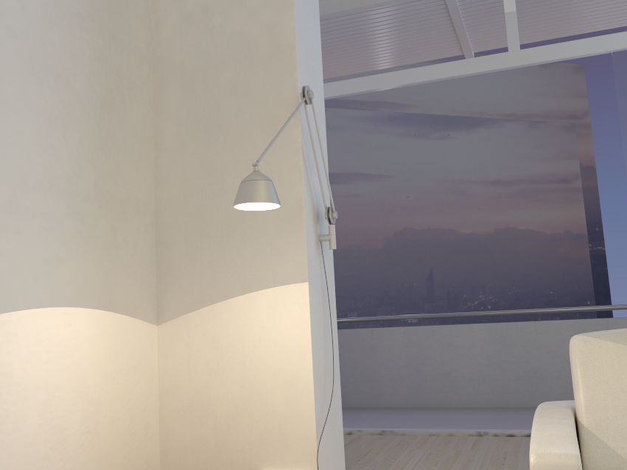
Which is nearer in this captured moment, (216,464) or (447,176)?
(216,464)

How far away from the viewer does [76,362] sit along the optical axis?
7.72 feet

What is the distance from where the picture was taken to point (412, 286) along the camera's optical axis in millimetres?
9980

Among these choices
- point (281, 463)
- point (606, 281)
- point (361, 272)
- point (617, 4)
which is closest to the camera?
point (281, 463)

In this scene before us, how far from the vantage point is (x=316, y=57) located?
3009 mm

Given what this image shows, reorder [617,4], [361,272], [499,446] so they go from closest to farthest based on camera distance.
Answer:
1. [499,446]
2. [617,4]
3. [361,272]

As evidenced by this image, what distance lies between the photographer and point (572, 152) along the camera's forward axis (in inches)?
449

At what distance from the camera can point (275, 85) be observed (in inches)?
109

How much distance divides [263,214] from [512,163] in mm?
8992

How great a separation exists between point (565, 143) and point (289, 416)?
10127mm

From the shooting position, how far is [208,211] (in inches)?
111

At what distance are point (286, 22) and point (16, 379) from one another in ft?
5.72

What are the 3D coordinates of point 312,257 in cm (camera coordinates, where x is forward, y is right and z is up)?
(271, -1, -9)

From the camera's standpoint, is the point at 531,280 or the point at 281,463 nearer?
the point at 281,463

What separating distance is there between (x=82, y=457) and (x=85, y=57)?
1501mm

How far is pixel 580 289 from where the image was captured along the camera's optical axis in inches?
436

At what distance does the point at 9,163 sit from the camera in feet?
6.99

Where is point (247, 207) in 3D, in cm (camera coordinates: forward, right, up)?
(214, -22, 9)

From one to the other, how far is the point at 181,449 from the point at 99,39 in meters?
1.73

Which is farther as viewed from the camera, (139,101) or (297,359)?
(139,101)

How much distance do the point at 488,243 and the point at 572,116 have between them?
135 inches

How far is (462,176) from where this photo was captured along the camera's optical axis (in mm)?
10546

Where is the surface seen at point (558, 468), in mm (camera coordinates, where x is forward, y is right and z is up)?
(1762, 655, -622)
